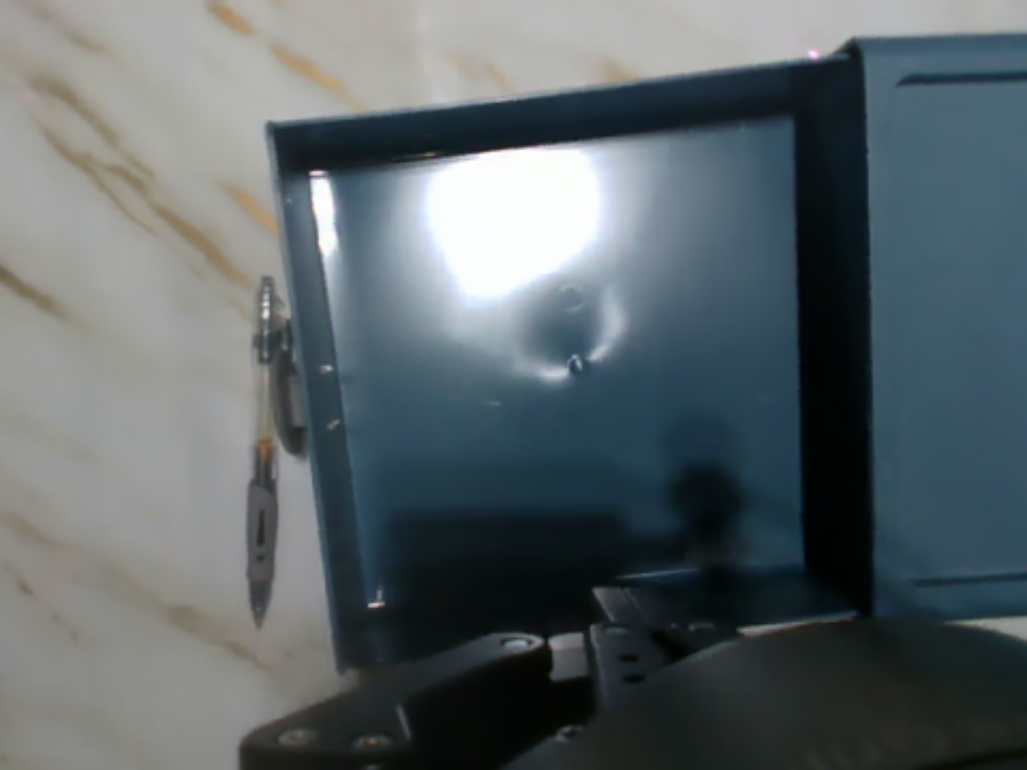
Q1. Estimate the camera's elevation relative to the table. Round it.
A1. 0.40 m

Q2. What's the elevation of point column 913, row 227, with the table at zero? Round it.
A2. 0.08 m

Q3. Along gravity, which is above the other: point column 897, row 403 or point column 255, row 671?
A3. Point column 897, row 403

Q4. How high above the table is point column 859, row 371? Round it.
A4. 0.07 m

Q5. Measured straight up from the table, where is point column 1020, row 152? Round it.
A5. 0.08 m

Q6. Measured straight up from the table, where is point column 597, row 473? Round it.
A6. 0.00 m

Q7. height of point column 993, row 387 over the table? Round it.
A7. 0.08 m

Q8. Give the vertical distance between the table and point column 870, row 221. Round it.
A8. 0.08 m

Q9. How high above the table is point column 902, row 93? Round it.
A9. 0.08 m

